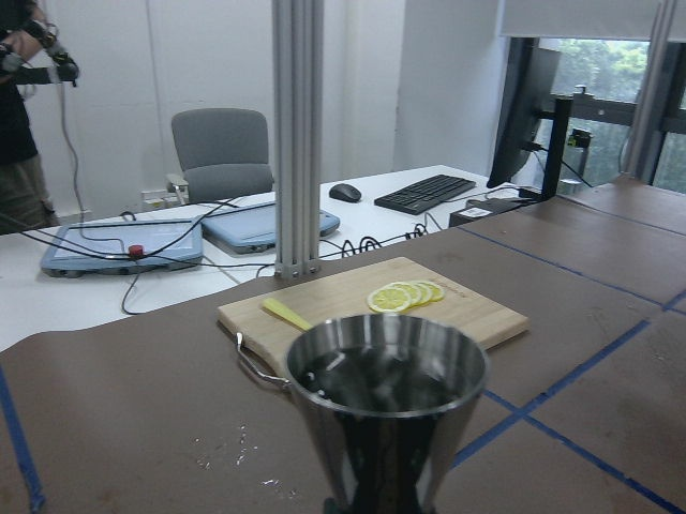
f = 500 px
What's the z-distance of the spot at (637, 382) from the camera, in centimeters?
The spot at (637, 382) sits about 56.2 cm away.
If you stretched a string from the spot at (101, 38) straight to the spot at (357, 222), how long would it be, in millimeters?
I get 1630 mm.
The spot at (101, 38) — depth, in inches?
Somewhere near 85.0 in.
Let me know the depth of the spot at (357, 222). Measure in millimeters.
Approximately 1313 mm.
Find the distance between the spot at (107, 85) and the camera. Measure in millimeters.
It's roughly 2243 mm from the lens.
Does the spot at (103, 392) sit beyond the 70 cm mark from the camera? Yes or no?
no
